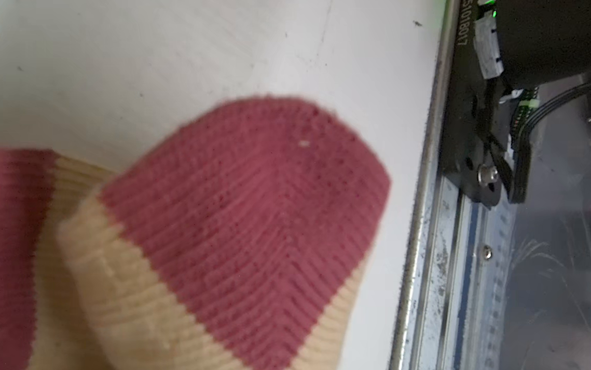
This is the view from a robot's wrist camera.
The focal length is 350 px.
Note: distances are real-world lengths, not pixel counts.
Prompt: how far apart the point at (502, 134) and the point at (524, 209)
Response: My estimate is 9.7 centimetres.

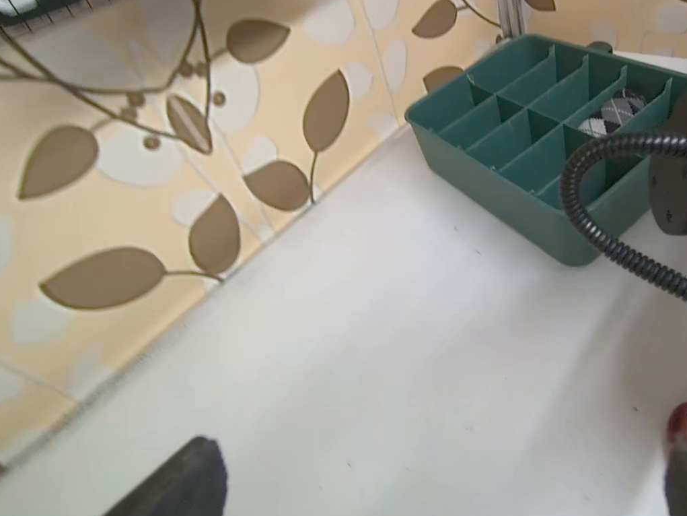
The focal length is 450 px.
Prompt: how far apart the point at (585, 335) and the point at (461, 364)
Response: My estimate is 11.6 centimetres.

